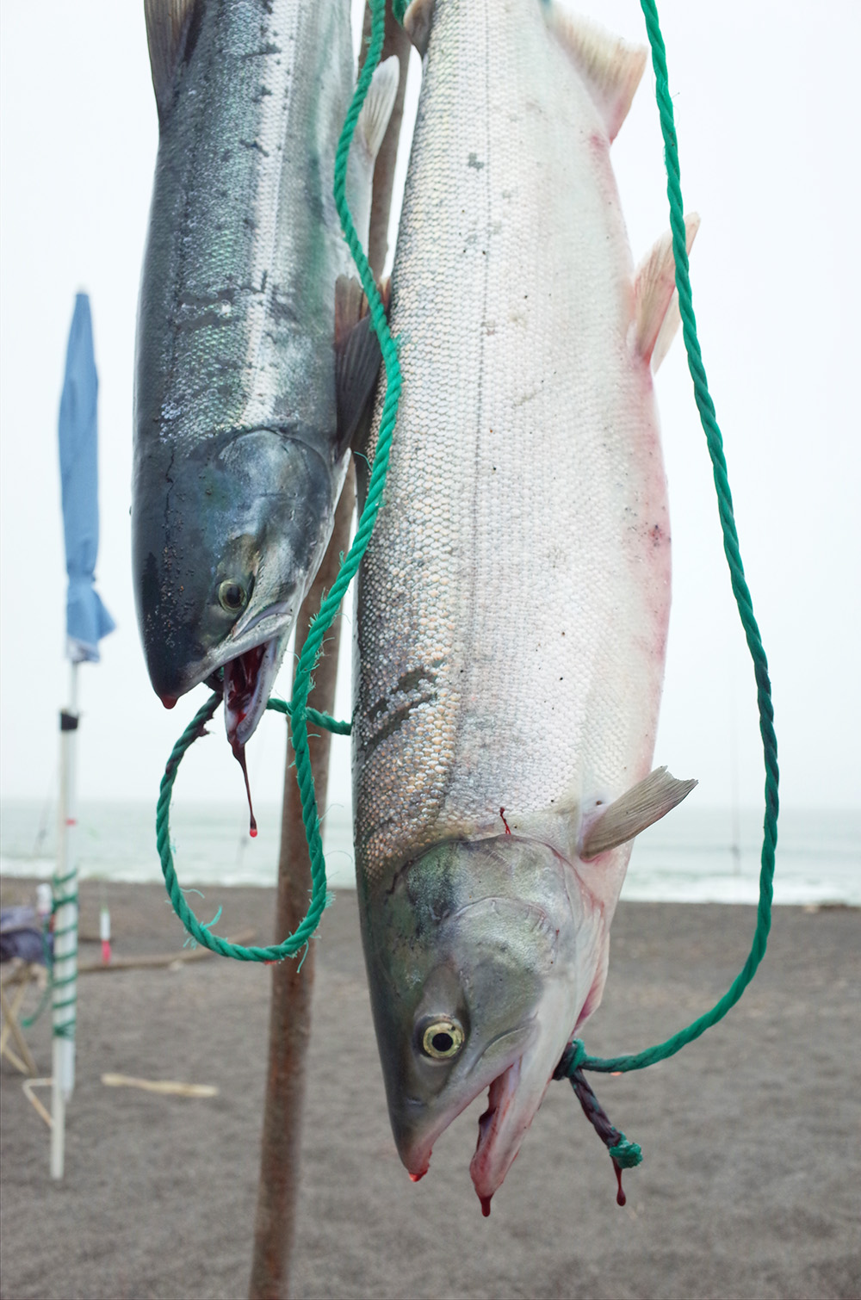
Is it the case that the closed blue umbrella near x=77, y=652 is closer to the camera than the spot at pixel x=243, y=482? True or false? false
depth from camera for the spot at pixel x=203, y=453 115.2 cm
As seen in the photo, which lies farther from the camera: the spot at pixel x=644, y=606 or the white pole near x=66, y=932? the white pole near x=66, y=932
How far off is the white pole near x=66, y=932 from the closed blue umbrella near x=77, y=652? 65.2 cm
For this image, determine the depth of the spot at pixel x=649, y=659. 115.7 cm
